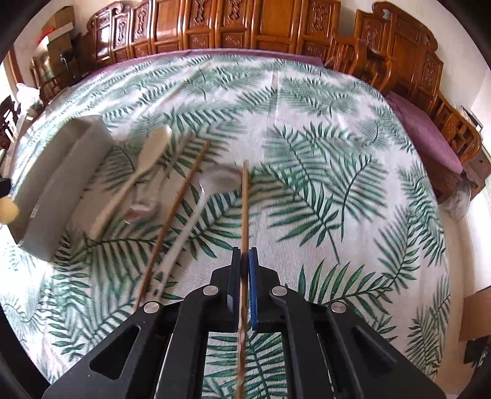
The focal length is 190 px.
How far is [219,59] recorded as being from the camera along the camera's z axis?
39.8cm

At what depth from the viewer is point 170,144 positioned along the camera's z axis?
8.51 inches

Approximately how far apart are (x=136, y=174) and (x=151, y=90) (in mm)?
246

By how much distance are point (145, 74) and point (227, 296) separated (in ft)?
1.842

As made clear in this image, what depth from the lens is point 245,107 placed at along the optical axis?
0.847 ft

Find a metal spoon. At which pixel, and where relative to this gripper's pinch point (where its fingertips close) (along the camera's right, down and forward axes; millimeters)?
[221, 181], offset (-24, -62, 58)

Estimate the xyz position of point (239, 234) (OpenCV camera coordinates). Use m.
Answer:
(-0.004, 0.024, 0.162)

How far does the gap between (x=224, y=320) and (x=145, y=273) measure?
0.356 feet

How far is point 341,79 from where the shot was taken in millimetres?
371

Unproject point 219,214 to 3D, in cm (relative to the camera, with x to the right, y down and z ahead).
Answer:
(-2.2, 0.6, 17.1)

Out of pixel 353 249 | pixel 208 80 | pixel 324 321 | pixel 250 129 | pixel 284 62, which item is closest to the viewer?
pixel 324 321

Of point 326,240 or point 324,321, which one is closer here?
point 324,321

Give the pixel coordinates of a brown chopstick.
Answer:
(244, 209)

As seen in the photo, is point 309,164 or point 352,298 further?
point 309,164

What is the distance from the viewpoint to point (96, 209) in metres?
0.168

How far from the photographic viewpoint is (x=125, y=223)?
16.2cm

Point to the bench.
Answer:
(422, 130)

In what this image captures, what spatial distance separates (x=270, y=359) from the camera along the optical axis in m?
0.110

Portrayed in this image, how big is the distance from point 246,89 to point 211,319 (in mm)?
346

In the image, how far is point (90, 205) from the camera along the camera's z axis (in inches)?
6.71
